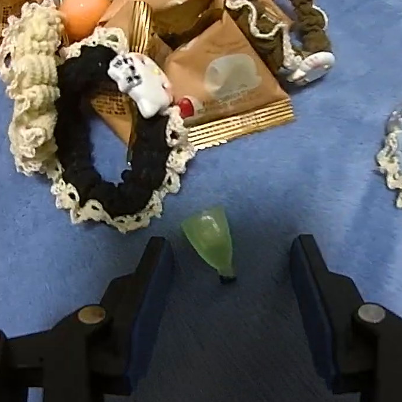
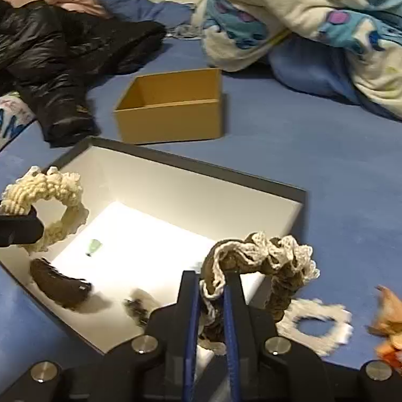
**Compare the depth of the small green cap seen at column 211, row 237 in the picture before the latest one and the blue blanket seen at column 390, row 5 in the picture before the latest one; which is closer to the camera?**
the small green cap

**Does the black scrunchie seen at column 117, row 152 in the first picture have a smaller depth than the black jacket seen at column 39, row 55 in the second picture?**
yes

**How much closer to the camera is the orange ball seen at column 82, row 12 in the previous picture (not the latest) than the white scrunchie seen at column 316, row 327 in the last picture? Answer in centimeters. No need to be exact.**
17 cm

